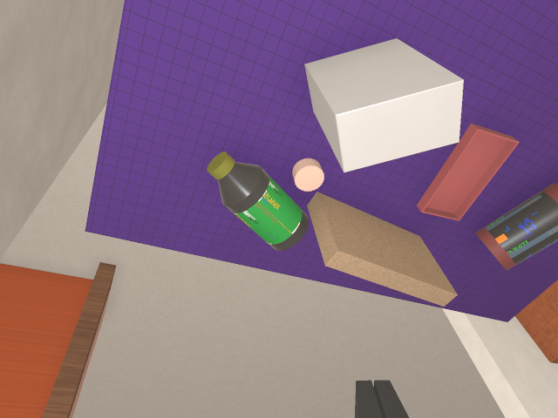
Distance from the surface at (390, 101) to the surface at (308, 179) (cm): 18.7
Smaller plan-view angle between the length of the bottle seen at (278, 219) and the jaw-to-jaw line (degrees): 55
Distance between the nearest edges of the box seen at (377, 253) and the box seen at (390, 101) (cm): 11.2
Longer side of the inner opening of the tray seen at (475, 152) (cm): 12.4
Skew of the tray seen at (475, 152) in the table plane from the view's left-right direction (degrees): 71
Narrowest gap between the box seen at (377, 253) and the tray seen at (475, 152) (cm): 4.1
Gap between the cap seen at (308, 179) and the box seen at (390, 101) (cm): 6.1
